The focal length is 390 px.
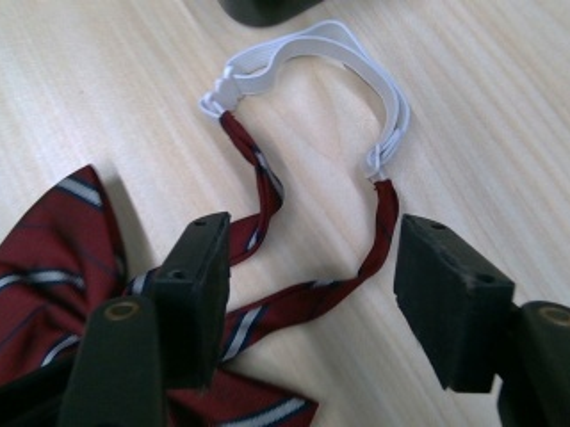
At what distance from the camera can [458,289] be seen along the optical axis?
7.3cm

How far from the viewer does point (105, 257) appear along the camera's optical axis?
13.1 centimetres

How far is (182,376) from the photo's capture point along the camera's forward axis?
0.239 ft

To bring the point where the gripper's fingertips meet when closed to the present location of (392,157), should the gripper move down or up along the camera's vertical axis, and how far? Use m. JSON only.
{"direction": "up", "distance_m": 0.028}

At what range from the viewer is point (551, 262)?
14.4 cm

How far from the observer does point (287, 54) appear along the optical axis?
150 millimetres

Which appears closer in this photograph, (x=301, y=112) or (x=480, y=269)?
(x=480, y=269)

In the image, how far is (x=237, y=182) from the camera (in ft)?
0.49

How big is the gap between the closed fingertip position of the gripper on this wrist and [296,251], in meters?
0.03

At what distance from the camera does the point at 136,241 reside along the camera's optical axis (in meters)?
0.15

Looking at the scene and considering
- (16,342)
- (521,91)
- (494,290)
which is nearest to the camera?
(494,290)

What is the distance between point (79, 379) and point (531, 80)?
0.18 m

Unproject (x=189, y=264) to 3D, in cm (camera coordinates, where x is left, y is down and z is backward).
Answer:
(1.8, 1.0, -7.5)

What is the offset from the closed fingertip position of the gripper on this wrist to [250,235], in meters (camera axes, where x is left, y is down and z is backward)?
(0.019, 0.002, -0.031)

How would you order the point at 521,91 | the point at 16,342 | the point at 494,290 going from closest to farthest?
the point at 494,290, the point at 16,342, the point at 521,91

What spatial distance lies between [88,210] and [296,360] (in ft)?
0.30

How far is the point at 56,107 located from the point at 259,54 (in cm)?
8.5

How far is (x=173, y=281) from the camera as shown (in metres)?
0.07

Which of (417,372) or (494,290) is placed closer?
(494,290)

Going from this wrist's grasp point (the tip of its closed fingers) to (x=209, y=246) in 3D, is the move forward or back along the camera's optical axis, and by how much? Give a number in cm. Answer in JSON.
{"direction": "back", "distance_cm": 3.0}

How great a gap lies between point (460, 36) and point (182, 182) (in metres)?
0.12

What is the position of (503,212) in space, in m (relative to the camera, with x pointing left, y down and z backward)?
(-0.082, 0.000, -0.147)

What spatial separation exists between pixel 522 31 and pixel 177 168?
0.15m

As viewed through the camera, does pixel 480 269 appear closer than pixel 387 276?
Yes

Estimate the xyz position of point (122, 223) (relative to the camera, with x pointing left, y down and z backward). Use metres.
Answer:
(0.063, 0.004, -0.147)

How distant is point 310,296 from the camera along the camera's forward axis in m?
0.14

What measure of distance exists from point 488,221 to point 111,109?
0.501 ft
